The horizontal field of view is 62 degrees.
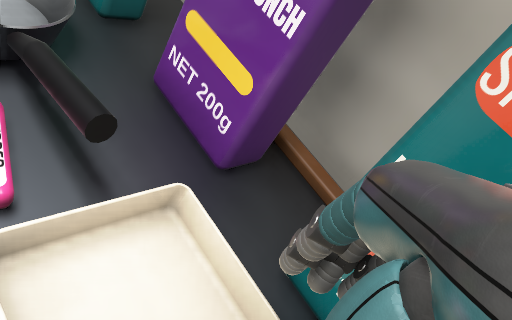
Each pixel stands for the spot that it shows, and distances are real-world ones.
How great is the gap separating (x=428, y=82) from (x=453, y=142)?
0.786ft

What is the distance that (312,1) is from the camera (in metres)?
0.286

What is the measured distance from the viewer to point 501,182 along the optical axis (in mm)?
220

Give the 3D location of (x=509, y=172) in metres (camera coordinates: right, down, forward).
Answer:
(0.129, 0.006, 0.217)

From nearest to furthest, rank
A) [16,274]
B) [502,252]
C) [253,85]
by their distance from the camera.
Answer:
[502,252] → [16,274] → [253,85]

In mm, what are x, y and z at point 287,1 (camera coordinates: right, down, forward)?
(22, -111, 299)

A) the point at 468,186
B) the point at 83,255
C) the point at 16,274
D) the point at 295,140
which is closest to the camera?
the point at 468,186

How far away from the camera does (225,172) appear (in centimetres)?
39.4

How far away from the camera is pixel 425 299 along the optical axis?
8.0cm

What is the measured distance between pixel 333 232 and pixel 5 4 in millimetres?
393

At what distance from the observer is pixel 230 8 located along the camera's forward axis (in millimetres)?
337

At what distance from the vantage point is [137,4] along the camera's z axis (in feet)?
1.554

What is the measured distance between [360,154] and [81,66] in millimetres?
324

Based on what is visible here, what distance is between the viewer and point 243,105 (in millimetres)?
346

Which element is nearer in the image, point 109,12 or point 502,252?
point 502,252

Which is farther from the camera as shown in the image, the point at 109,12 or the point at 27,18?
the point at 109,12

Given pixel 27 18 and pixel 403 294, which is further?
pixel 27 18

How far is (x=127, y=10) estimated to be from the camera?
1.547ft

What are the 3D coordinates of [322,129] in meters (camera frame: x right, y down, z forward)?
(0.086, -0.039, 0.550)

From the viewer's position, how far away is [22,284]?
0.242 metres

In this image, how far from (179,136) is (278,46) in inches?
5.39

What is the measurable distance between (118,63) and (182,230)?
0.663 feet

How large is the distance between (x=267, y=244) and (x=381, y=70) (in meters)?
0.250
